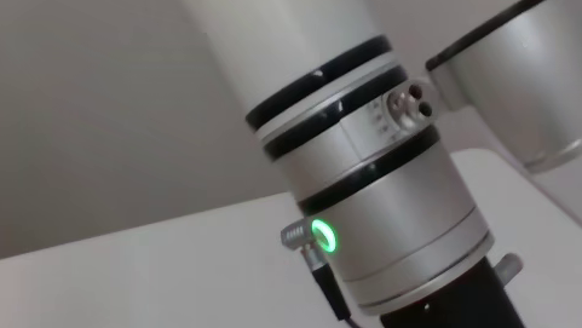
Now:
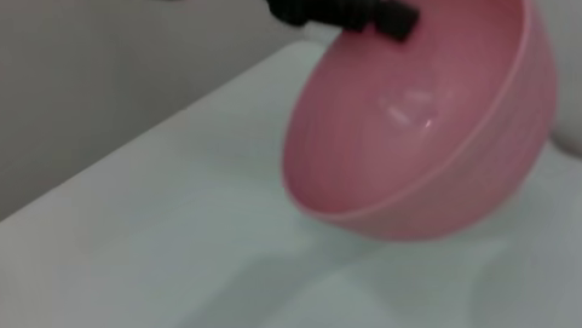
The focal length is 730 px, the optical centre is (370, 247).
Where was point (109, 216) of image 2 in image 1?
[239, 270]
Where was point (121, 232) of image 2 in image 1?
[246, 295]
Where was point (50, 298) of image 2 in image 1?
out of view
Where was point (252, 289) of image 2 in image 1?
out of view
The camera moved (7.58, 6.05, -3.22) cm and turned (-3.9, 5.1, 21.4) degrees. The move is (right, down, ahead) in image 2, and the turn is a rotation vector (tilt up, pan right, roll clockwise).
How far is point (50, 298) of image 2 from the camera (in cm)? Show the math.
Match in image 1: out of view, so can't triangulate
Depth ≈ 62.7 cm
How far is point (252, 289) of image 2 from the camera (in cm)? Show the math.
Match in image 1: out of view, so can't triangulate
Depth ≈ 55.6 cm
